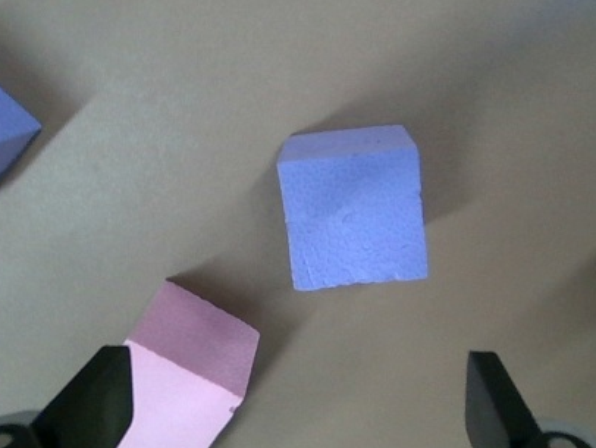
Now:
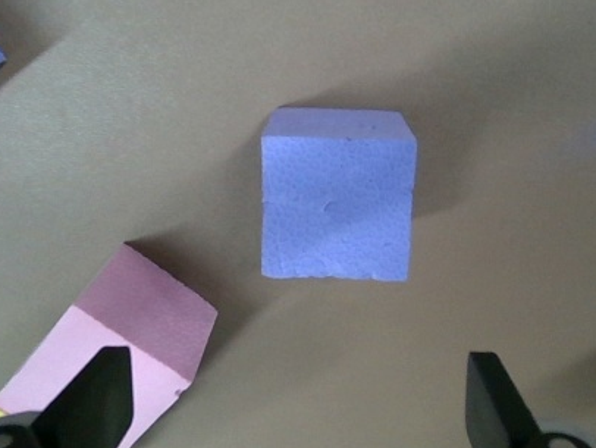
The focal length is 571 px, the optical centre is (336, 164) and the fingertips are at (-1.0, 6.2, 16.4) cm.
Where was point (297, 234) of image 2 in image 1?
[320, 247]
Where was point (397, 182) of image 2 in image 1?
[404, 188]
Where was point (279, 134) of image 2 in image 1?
[292, 159]
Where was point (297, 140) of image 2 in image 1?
[309, 162]
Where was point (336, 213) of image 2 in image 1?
[354, 224]
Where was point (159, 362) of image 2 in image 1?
[211, 382]
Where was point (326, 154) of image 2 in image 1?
[337, 171]
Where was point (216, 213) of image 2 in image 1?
[246, 241]
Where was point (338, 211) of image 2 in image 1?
[355, 221]
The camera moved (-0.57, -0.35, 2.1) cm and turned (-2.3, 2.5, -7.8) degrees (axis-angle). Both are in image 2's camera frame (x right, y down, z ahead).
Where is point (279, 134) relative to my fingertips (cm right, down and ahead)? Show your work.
In image 1: (292, 159)
Lens distortion: small, but the shift is too small to rely on once the turn is undone
Depth by eye ≈ 21.4 cm
Right of the camera = (x - centre x) · depth / focal length = (279 - 336) · 21.4 / 571 = -2.1 cm
Down from the camera = (y - centre y) · depth / focal length = (134 - 164) · 21.4 / 571 = -1.1 cm
Offset = (right, down, depth) - fingertips = (-2.1, -1.1, 21.4) - (-1.0, 6.2, 16.4) = (-1.1, -7.3, 5.0) cm
Between the fingers? no
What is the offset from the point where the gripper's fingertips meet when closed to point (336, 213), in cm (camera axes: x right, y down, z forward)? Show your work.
In image 1: (354, 224)
Lens distortion: small
Corrected for the turn = (354, 224) rotated by (2.3, -2.5, 7.8) degrees = (322, 201)
Parallax in x = 322 - 336 = -14 px
Pixels from centre = 322 - 336 = -14 px
Depth = (focal length · move right - pixels from centre · move ahead) / parallax = (571 · (-0.57) - (-14) · 2.1) / (-14) = (-325.47 - (-29.4)) / (-14) = -296.07 / (-14) = 21.1 cm
Right of the camera = (x - centre x) · depth / focal length = (336 - 336) · 21.1 / 571 = 0.0 cm
Down from the camera = (y - centre y) · depth / focal length = (213 - 164) · 21.1 / 571 = 1.8 cm
Offset = (right, down, depth) - fingertips = (0.0, 1.8, 21.1) - (-1.0, 6.2, 16.4) = (1.0, -4.4, 4.7) cm
Between the fingers? no
